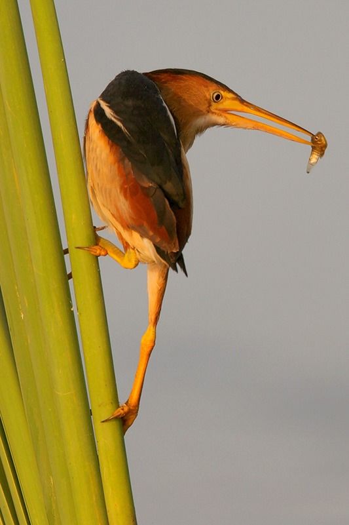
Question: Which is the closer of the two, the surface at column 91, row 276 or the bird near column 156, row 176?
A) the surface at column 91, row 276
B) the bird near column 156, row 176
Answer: A

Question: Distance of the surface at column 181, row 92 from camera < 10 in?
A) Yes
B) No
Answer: B

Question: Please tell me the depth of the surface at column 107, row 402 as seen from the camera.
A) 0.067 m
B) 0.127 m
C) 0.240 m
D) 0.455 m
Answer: D

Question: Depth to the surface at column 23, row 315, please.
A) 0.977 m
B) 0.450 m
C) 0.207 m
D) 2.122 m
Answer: B

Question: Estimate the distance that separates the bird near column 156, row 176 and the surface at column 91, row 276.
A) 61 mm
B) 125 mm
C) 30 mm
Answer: B

